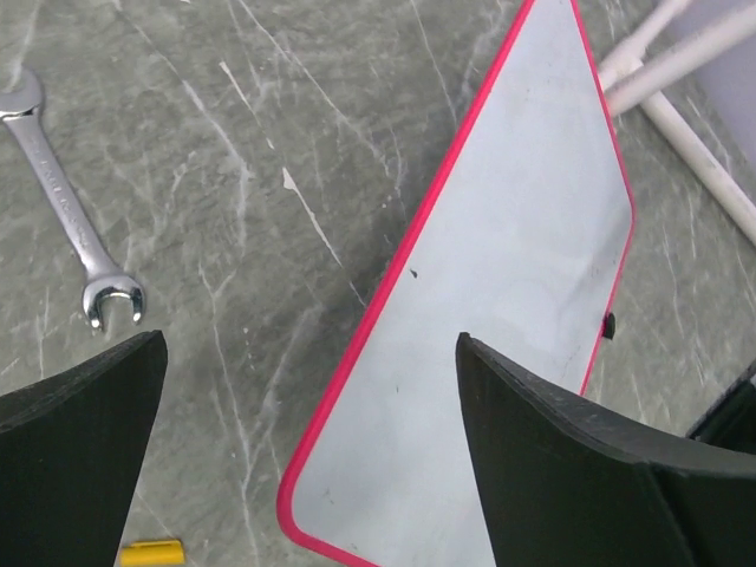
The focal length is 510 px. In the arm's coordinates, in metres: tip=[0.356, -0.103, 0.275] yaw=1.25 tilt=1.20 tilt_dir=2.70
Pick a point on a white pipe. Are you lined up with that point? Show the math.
White pipe: at (643, 89)
Where the gripper would land if lowered vertically: (216, 401)
Offset right in the image ≈ 0.315 m
Offset up in the image ≈ 0.256 m
Image right, in the arm's axes = (cos(yaw), sin(yaw)) = (cos(1.25), sin(1.25)) = (0.315, 0.949)
Image up, in the arm's axes = (-sin(yaw), cos(yaw)) = (-0.949, 0.315)
Move = offset right × image right + offset up × image up = 0.315 × (0.315, 0.949) + 0.256 × (-0.949, 0.315) = (-0.144, 0.380) m
Target = tip + move = (0.356, -0.103) + (-0.144, 0.380) = (0.212, 0.277) m
Length of the move = √((-0.144)² + 0.380²) = 0.406 m
Lined up (within 0.02 m)? 0.406 ≥ 0.02, so no
